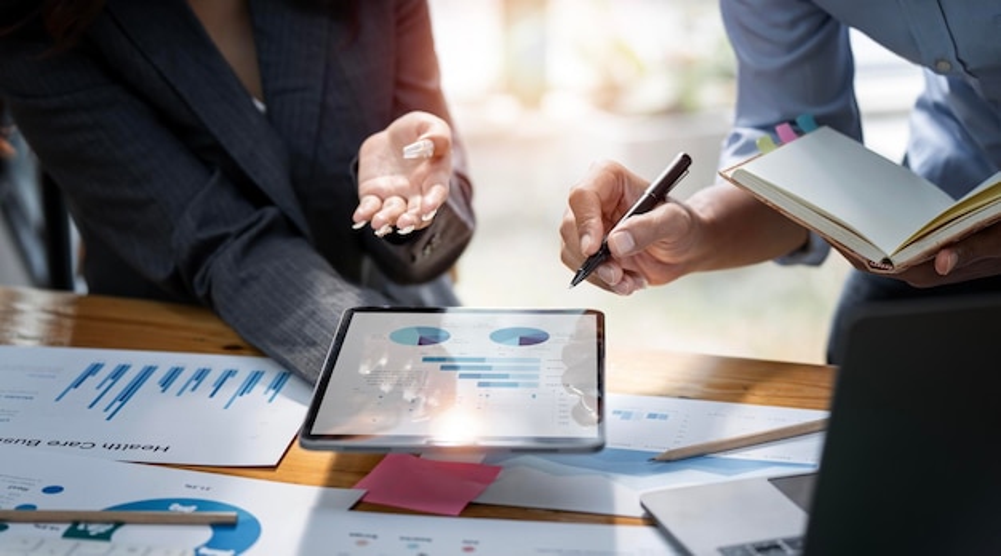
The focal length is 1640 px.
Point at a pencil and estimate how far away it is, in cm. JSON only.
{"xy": [742, 441], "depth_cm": 120.2}
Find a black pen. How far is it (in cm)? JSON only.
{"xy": [638, 208], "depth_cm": 133.1}
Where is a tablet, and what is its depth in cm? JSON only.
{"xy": [462, 381], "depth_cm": 119.0}
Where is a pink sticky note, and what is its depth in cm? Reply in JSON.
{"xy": [426, 483], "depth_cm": 116.1}
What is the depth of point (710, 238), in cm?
143.7
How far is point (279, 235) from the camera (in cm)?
149.7
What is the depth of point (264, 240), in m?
1.481
